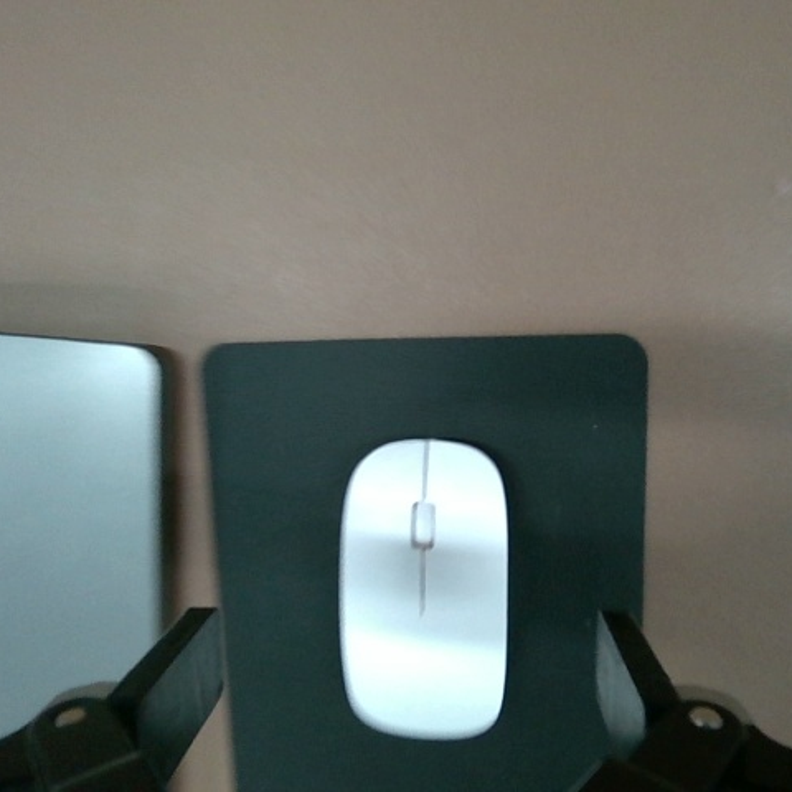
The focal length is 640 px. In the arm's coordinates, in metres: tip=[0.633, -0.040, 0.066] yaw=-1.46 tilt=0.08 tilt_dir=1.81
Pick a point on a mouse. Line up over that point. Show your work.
Mouse: at (423, 586)
Going straight down, the gripper lands at: (433, 563)
Error right in the picture ≈ -0.004 m
Error up in the picture ≈ -0.009 m
Picture right, in the arm's axes = (cos(yaw), sin(yaw)) = (cos(-1.46), sin(-1.46)) = (0.111, -0.994)
Picture up, in the arm's axes = (-sin(yaw), cos(yaw)) = (0.994, 0.111)
Move = error right × picture right + error up × picture up = -0.004 × (0.111, -0.994) + (-0.009) × (0.994, 0.111) = (-0.009, 0.003) m
New position = tip + move = (0.633, -0.040) + (-0.009, 0.003) = (0.624, -0.037) m
Distance to move = √((-0.009)² + 0.003²) = 0.009 m
Lined up already (within 0.02 m)? 0.009 < 0.02, so yes
